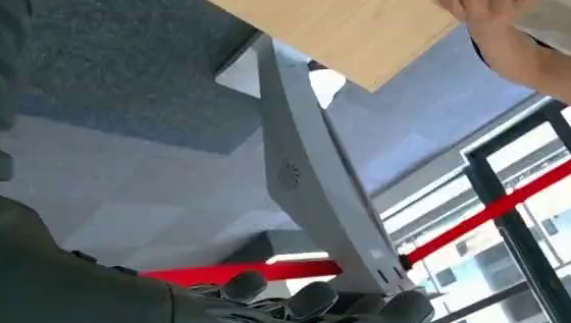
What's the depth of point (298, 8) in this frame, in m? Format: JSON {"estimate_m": 0.48}
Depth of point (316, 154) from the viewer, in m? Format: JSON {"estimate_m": 1.44}
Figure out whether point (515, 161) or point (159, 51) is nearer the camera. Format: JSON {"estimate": "point (159, 51)"}
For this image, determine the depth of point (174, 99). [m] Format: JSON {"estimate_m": 1.78}
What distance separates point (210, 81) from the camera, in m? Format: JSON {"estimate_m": 1.75}
